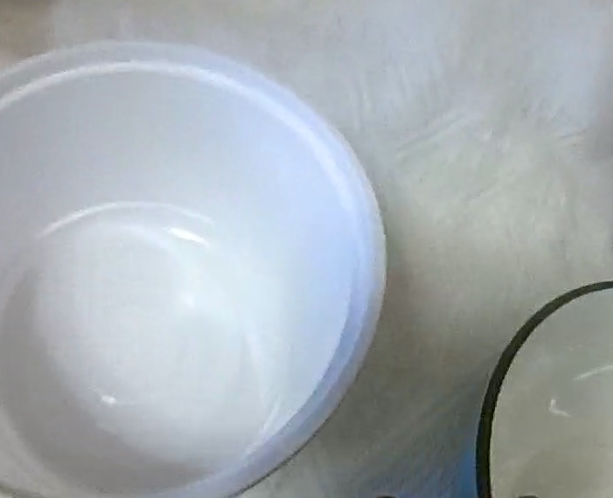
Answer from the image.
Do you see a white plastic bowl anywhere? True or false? True.
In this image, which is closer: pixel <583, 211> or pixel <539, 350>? From the camera's viewpoint, the closer of pixel <583, 211> and pixel <539, 350> is pixel <539, 350>.
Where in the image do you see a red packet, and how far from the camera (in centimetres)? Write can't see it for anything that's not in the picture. can't see it
